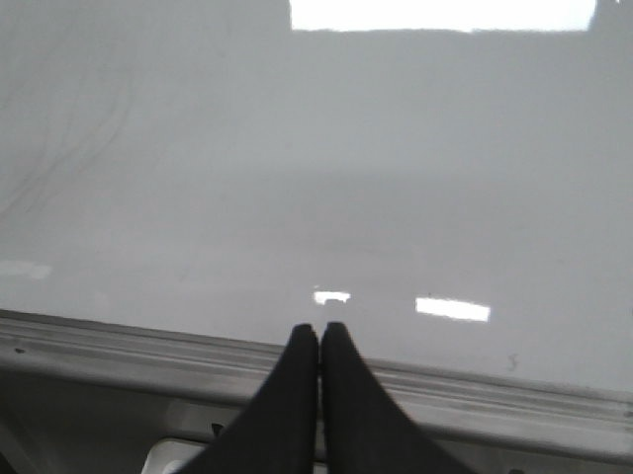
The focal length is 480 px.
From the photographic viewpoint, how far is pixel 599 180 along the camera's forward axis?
158mm

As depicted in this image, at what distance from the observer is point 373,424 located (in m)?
0.072

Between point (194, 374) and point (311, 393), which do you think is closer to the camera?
point (311, 393)

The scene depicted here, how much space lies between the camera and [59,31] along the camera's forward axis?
17.8cm

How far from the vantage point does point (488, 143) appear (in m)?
0.162

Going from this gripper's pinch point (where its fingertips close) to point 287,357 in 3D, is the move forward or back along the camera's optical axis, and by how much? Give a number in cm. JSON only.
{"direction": "back", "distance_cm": 2.3}

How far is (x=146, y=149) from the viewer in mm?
173

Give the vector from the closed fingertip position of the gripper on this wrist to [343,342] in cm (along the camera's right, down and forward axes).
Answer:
(0.4, -0.8, -1.7)

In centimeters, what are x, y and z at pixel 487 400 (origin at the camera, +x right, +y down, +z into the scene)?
(5.3, 5.5, 15.4)

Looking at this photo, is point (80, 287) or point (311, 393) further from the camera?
point (80, 287)

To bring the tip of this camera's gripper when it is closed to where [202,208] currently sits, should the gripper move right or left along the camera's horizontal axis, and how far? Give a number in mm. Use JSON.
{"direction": "left", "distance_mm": 42}

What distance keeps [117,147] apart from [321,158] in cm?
7.3

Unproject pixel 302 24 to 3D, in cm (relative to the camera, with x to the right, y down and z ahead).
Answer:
(-0.6, -7.0, 16.9)

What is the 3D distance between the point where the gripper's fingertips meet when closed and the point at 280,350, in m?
0.045

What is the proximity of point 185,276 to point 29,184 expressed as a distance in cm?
6.7

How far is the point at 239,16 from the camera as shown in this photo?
0.172 meters

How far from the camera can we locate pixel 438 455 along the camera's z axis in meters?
0.063

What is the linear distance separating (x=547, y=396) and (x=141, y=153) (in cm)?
15.6

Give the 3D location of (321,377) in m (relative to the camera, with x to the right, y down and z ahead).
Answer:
(0.000, 0.028, 0.089)

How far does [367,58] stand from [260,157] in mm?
50

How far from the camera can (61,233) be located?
17.3 centimetres

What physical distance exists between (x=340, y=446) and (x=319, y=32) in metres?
0.141

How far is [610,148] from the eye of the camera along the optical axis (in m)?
0.159
